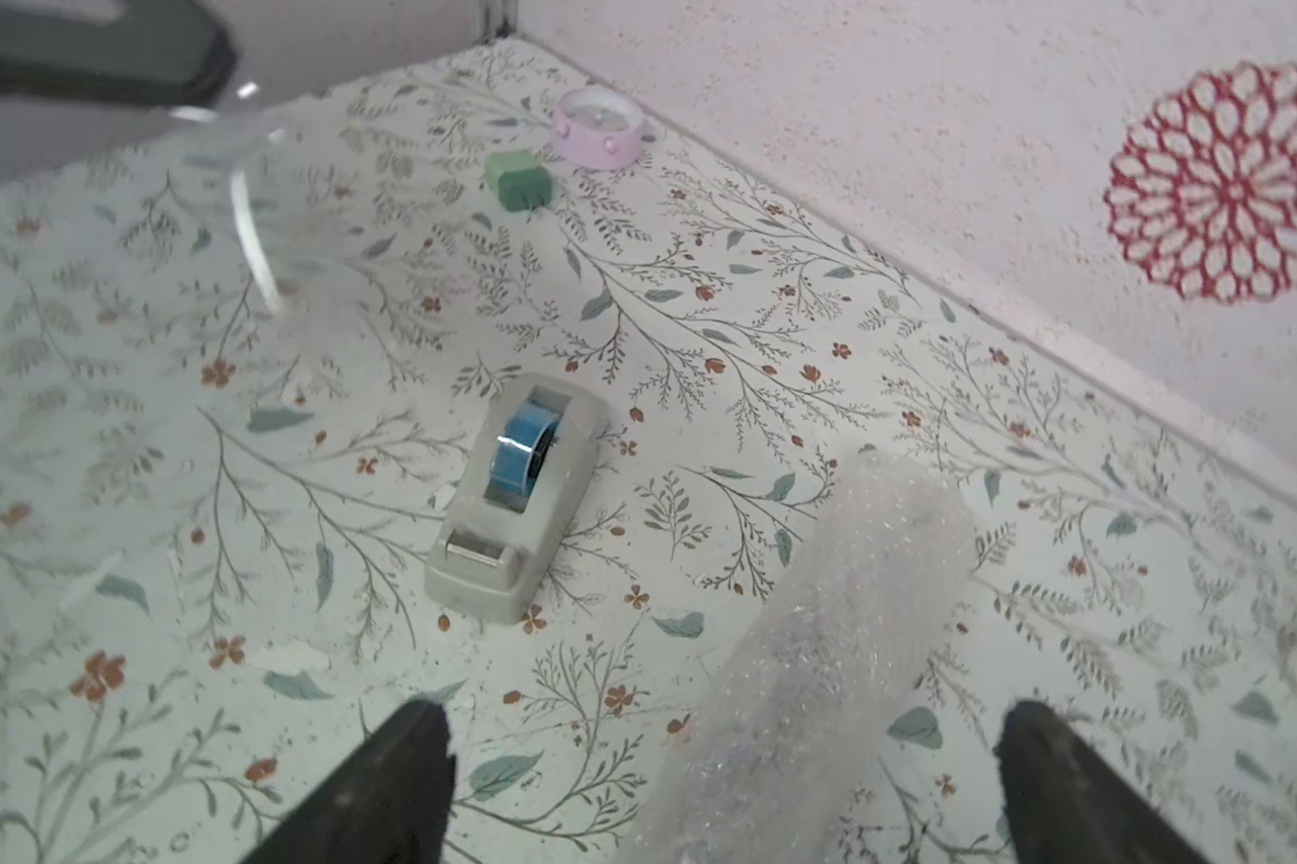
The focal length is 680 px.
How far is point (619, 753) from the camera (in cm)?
31.8
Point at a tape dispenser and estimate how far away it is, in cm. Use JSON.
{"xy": [526, 478], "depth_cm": 35.1}
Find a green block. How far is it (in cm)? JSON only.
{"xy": [513, 170], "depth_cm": 55.5}
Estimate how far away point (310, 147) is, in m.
0.562
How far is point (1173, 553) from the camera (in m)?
0.477
